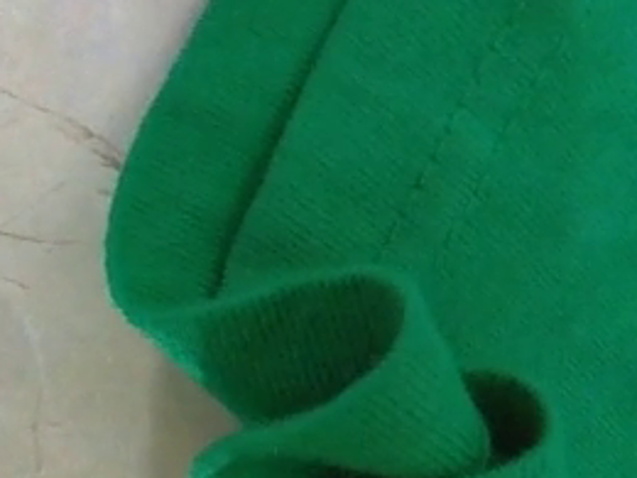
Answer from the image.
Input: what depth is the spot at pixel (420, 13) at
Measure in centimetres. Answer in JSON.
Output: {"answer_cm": 9.0}
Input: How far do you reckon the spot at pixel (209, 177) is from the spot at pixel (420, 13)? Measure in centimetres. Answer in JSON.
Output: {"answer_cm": 2.4}
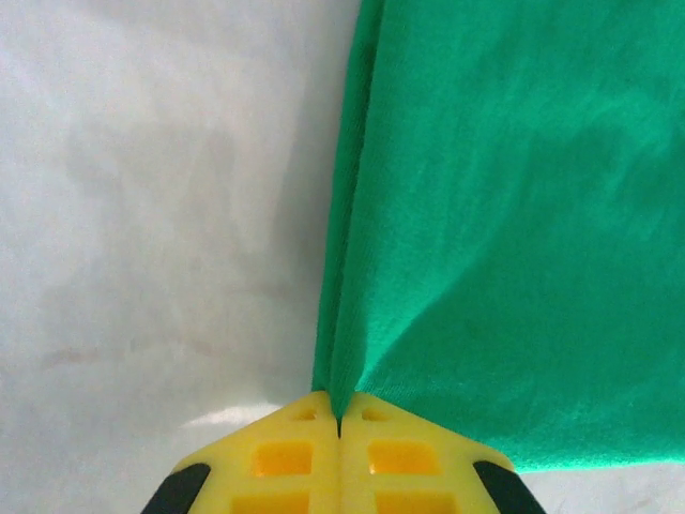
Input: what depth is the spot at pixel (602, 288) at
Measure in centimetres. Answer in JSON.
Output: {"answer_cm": 13.1}
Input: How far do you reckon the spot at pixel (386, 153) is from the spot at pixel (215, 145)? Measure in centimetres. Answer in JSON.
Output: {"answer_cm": 3.8}
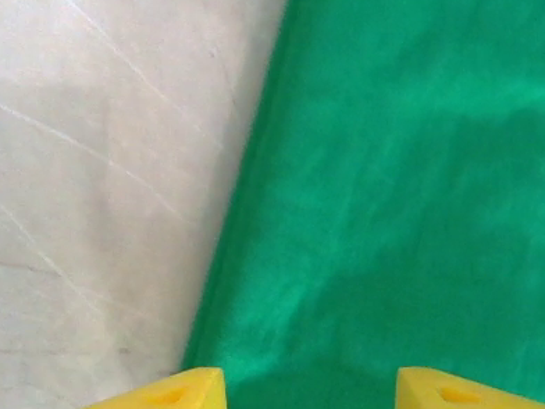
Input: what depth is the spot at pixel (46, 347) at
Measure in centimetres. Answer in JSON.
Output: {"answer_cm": 11.9}
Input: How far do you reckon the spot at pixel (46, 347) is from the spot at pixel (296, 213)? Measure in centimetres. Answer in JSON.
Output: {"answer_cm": 6.1}
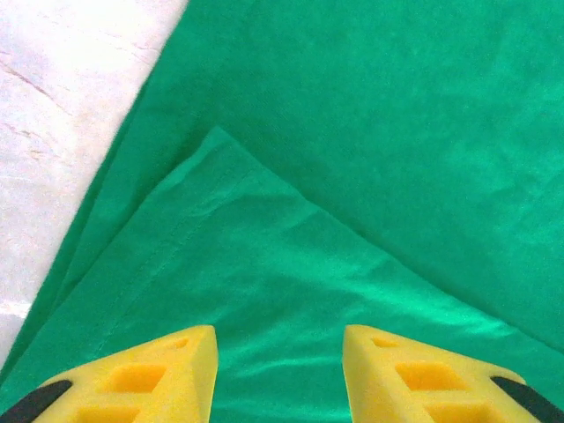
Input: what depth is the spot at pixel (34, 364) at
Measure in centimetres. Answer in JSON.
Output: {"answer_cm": 12.5}
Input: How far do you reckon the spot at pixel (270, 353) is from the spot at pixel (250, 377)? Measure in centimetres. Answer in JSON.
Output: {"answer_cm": 1.4}
